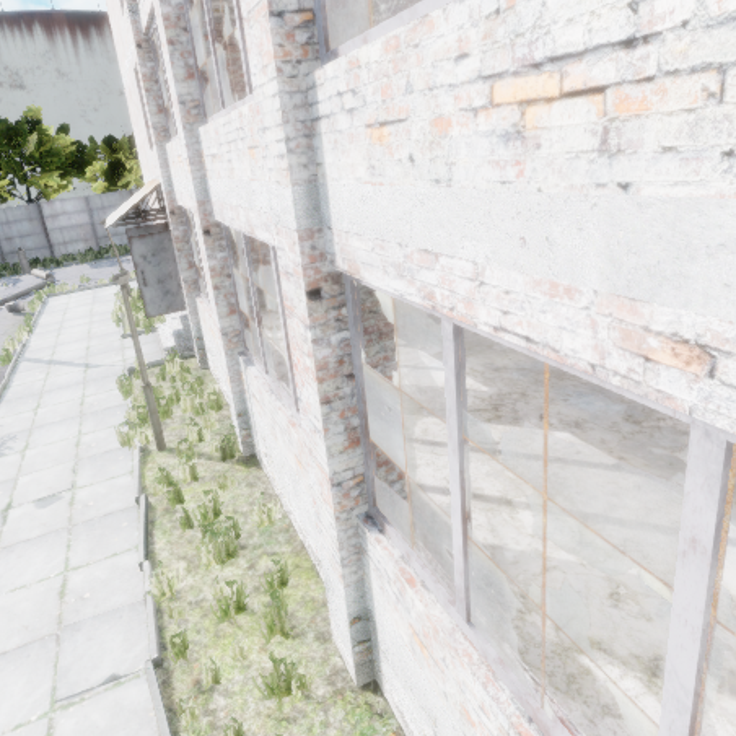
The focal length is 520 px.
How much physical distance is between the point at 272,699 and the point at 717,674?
365 centimetres

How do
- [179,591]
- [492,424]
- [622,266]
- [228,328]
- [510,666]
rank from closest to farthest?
[622,266] < [510,666] < [179,591] < [492,424] < [228,328]

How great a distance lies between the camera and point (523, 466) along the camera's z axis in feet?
20.8

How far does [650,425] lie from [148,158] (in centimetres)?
1480

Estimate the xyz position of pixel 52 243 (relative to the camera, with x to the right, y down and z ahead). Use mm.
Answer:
(-20873, -8229, 31618)

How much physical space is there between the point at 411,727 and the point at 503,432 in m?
3.41

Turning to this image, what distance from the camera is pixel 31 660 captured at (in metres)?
5.71

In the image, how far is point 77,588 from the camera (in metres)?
6.59

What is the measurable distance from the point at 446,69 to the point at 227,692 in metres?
5.74

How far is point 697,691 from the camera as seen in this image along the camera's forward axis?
6.81 ft

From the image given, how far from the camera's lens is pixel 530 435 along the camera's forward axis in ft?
22.7

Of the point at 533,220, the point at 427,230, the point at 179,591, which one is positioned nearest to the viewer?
the point at 533,220

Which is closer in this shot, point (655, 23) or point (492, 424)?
point (655, 23)

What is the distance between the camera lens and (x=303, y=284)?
3.72 meters

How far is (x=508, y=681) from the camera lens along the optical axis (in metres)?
3.26

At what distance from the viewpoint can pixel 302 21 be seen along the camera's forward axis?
3097 mm

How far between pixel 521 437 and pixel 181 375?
8.21 meters

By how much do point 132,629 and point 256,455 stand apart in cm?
346

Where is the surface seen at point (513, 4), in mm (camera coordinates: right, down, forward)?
(476, -1201, 1659)

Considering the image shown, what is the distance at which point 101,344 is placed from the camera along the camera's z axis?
598 inches

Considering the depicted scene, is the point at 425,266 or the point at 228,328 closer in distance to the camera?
the point at 425,266

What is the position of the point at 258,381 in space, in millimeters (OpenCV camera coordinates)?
(-1580, 173, 7305)

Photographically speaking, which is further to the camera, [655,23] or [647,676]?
[647,676]
